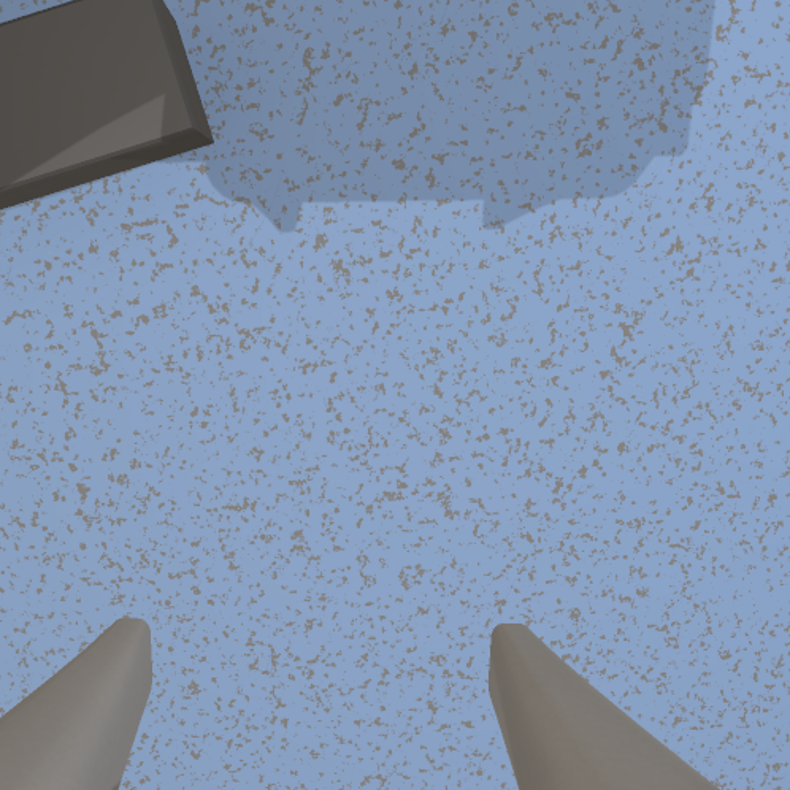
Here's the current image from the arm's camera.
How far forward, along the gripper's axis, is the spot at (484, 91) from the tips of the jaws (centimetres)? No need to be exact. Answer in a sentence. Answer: Along the tool axis, the spot at (484, 91) sits beyond the tool tip by 17 centimetres.
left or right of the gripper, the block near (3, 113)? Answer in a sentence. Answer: To reach the block near (3, 113), the hand has to go left.
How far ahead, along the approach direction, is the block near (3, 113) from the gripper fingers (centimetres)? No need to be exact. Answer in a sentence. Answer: Along the tool axis, the block near (3, 113) sits beyond the tool tip by 10 centimetres.
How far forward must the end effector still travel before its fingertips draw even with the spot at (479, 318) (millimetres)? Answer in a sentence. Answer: Along the gripper's pointing direction, the spot at (479, 318) lies ahead of the fingertips by 164 millimetres.
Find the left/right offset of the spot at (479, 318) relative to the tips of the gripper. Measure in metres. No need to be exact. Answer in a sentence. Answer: The off-center distance of the spot at (479, 318) from the gripper centerline is 0.05 metres right.
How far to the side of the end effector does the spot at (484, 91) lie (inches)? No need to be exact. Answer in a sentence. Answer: Centering the tool tip on the spot at (484, 91) calls for a sideways translation of 2 inches right.
